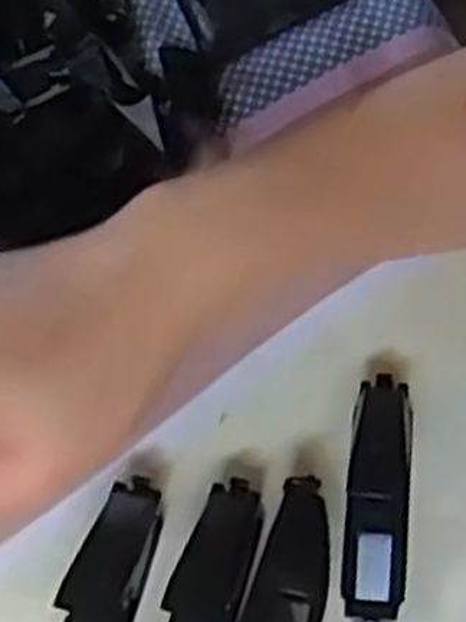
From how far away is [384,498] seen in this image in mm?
320

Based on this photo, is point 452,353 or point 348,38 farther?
point 348,38

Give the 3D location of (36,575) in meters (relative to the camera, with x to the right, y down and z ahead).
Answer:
(-0.060, 0.081, 0.345)

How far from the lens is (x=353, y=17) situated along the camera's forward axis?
0.439m

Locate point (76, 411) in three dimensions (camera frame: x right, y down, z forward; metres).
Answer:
(-0.041, 0.026, 0.290)

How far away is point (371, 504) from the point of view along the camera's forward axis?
0.320 m

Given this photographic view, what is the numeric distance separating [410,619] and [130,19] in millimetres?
272

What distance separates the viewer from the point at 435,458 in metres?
0.349

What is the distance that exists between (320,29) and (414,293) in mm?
136

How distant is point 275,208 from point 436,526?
0.368 ft

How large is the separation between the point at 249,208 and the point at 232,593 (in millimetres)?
116

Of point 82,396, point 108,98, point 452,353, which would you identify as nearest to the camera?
point 82,396

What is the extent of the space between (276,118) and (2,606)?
20.2 centimetres

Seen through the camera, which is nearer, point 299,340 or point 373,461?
point 373,461

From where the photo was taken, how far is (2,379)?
284mm

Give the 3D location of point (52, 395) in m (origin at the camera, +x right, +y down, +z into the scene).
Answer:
(-0.047, 0.022, 0.288)

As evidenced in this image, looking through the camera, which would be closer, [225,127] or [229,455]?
[229,455]

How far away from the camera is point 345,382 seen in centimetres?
36.2

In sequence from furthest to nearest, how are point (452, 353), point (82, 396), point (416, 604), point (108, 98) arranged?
point (108, 98), point (452, 353), point (416, 604), point (82, 396)

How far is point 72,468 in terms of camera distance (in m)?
0.297

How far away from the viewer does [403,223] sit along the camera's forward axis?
0.337 metres

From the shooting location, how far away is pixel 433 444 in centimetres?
35.1

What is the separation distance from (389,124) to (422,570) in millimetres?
136
